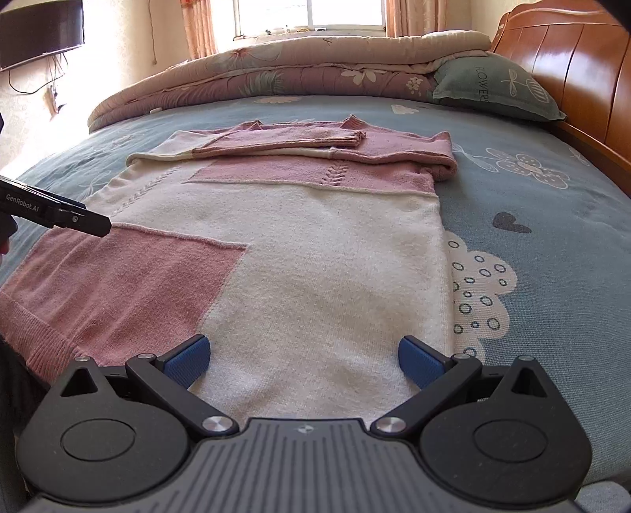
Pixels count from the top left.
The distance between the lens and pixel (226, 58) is 0.854 m.
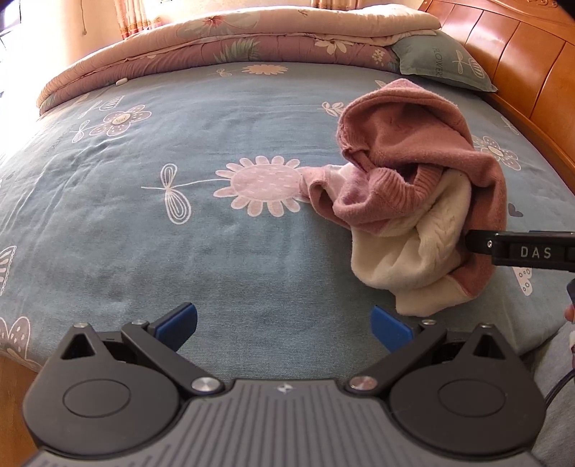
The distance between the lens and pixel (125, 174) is 0.381 m.
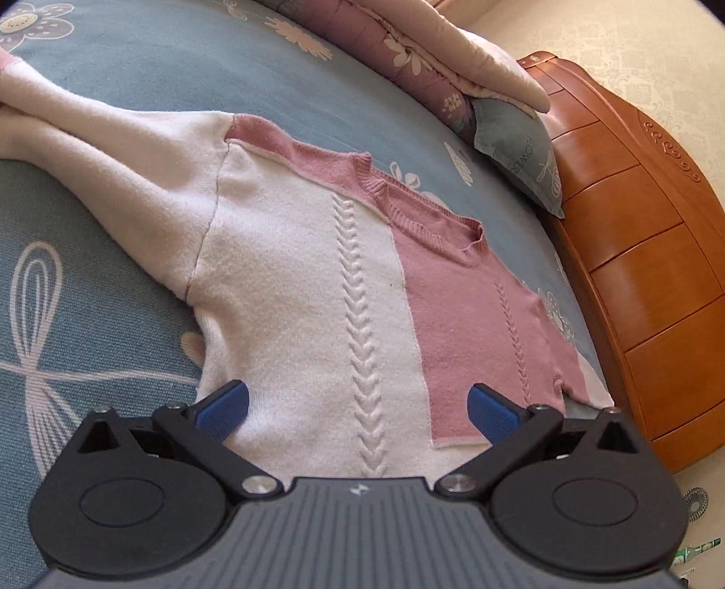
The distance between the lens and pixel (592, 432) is 0.070 m.
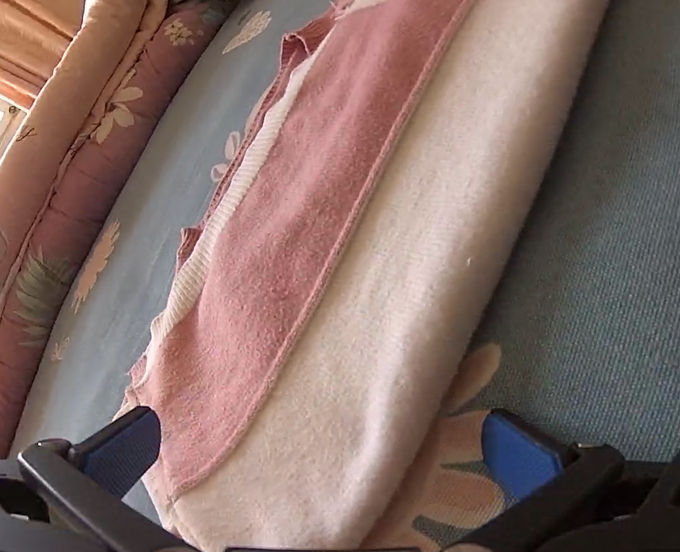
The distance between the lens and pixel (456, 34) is 0.236 m.
